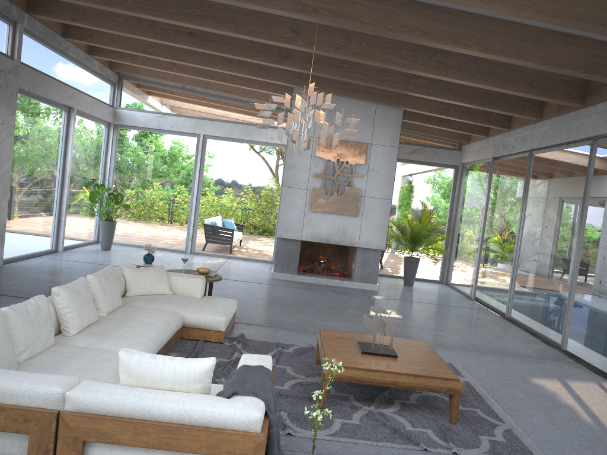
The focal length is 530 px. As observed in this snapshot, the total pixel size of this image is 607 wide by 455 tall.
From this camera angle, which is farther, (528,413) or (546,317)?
(546,317)

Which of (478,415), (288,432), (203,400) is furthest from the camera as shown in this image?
(478,415)

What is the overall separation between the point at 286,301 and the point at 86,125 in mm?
5820

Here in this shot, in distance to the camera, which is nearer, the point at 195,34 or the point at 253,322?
the point at 253,322

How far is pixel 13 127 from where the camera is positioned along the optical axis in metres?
7.70

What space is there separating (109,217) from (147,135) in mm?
2104

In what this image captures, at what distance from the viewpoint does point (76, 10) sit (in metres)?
7.71

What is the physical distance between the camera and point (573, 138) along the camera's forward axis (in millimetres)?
6897

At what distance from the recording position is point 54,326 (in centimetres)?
397

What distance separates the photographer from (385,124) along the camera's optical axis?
31.5 feet

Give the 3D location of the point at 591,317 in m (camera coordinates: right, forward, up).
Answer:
(5.55, 10.12, -1.73)

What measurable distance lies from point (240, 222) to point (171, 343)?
712 centimetres

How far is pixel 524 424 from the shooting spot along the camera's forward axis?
4122mm

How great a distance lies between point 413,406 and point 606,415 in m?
1.79

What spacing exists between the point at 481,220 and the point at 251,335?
20.0 feet

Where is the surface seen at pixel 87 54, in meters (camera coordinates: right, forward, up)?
(-4.08, 9.92, 3.27)

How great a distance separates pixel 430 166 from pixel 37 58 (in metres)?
7.97

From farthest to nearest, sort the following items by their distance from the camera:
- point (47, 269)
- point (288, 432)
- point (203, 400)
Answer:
point (47, 269) → point (288, 432) → point (203, 400)

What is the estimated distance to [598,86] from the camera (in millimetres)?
6406

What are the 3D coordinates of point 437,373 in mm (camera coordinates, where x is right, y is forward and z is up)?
(1017, 3999, -1111)

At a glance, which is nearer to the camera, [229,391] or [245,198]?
[229,391]

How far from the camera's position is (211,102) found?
1168cm

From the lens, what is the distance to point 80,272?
8116 mm
